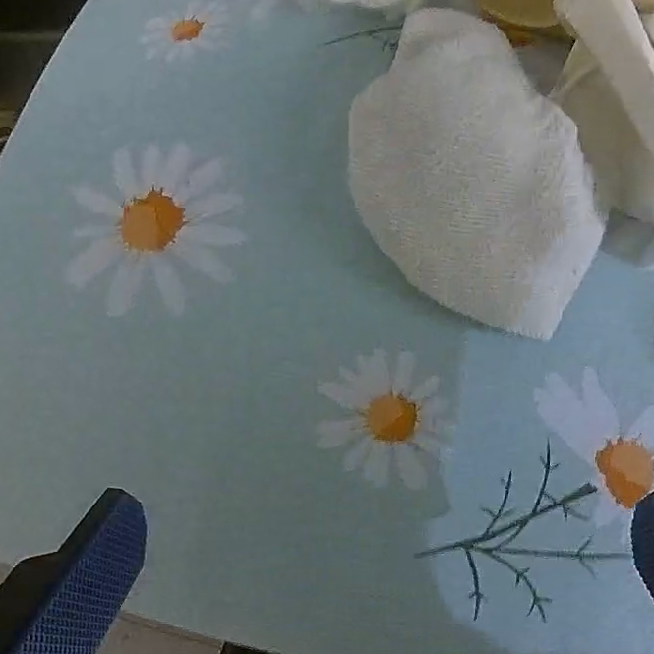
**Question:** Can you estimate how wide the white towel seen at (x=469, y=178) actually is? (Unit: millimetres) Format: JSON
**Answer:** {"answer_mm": 83}

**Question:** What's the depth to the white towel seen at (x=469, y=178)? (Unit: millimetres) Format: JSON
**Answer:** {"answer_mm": 155}

